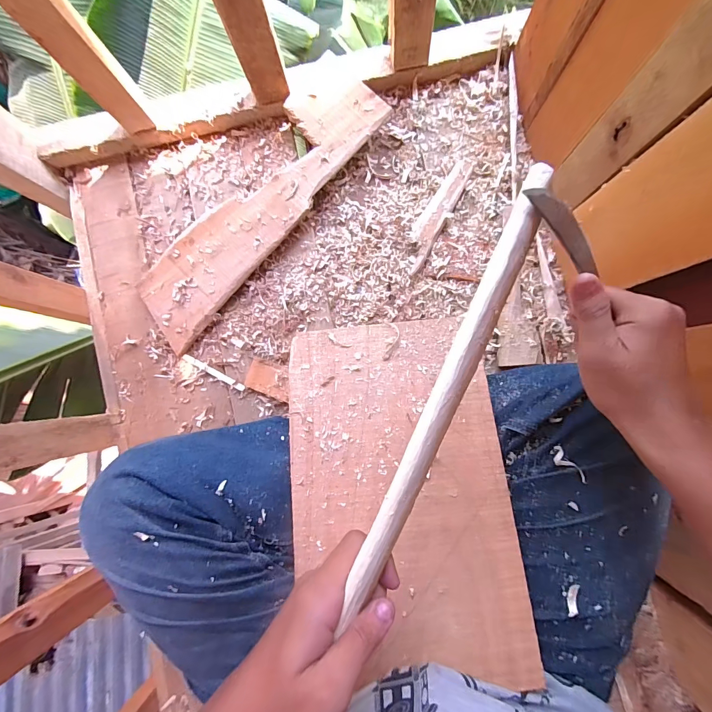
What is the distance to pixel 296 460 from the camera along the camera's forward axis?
1.157 ft

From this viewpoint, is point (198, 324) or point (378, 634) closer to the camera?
point (378, 634)

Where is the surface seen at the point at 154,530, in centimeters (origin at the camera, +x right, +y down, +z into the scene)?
(-16.5, 14.3, 30.5)

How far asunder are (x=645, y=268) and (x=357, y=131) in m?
0.401

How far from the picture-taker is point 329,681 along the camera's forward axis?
0.194 metres

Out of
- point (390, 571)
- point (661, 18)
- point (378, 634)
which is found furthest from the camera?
point (661, 18)

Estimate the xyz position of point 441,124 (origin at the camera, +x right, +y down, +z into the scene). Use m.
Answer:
(0.128, -0.346, 0.556)

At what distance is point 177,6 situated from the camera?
1.052 m

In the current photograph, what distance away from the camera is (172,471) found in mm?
330

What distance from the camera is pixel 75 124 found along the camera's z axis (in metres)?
0.578

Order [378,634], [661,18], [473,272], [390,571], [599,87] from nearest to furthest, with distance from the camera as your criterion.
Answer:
[378,634] < [390,571] < [661,18] < [599,87] < [473,272]

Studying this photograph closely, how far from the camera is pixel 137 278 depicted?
0.571 m

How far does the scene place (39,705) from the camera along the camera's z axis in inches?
56.20

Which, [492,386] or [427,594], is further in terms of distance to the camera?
[492,386]

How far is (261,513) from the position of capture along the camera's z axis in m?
0.340

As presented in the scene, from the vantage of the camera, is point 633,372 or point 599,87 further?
point 599,87

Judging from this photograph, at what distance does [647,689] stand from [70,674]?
6.182ft

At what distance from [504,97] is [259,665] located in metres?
0.702

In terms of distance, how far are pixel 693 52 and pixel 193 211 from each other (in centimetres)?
58.9

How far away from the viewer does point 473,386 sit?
14.69 inches

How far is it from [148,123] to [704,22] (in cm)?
62.2

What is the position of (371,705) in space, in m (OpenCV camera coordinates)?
(0.011, 0.257, 0.273)

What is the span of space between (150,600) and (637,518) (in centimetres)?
42.5
